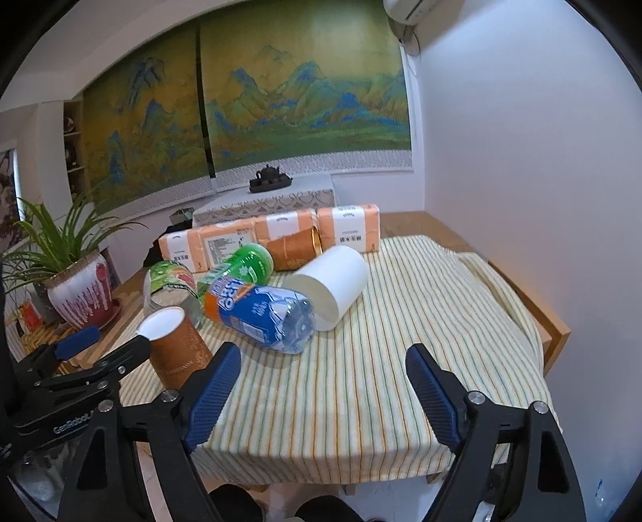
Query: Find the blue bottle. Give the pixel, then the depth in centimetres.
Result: (265, 317), 22.5 centimeters
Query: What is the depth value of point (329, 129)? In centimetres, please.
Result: 149.4
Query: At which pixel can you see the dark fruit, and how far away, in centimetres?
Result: Dark fruit not found
